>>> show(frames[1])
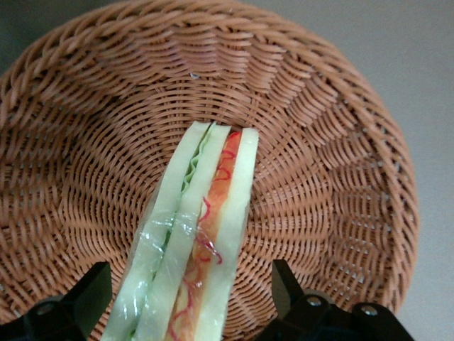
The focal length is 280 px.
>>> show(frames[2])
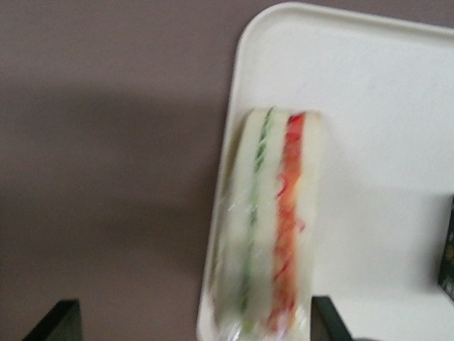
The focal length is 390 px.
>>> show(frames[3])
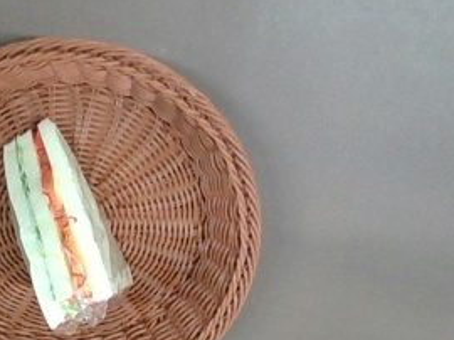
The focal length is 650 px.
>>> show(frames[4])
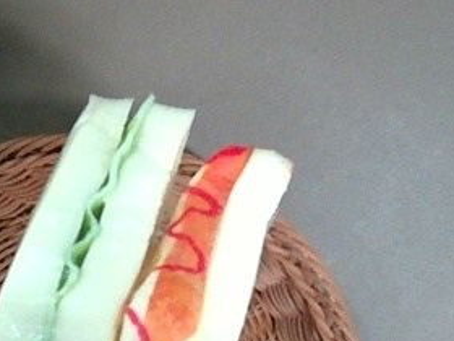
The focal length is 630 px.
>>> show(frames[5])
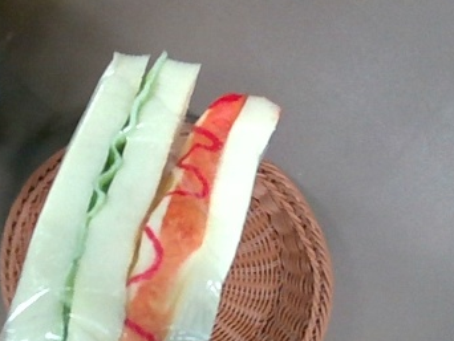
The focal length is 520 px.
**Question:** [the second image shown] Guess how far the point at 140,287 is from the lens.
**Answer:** ~307mm.

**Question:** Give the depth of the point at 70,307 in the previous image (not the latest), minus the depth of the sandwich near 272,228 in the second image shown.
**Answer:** -110mm.

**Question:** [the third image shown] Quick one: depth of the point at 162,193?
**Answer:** ~520mm.

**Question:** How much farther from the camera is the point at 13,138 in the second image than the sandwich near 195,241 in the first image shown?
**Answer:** 151mm.

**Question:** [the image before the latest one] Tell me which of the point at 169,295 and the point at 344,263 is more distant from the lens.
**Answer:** The point at 344,263.

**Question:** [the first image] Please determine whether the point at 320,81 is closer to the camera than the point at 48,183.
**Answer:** Yes.

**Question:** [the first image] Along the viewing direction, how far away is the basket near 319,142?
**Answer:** ~196mm.

